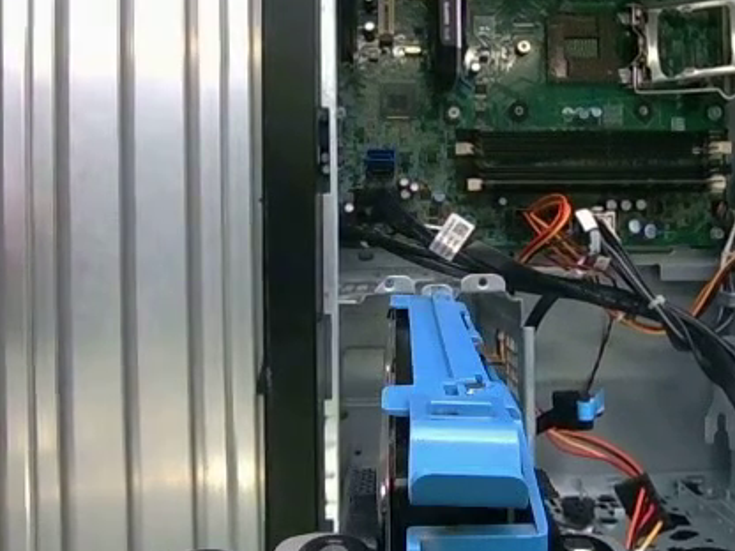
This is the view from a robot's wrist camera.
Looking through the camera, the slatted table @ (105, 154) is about 43.0 cm away.
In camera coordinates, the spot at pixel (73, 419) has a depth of 43.8 cm.
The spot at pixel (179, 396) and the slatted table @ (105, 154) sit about 15.4 cm from each other.
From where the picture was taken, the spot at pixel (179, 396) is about 43.6 cm away.
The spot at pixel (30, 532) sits 43.9 cm from the camera.
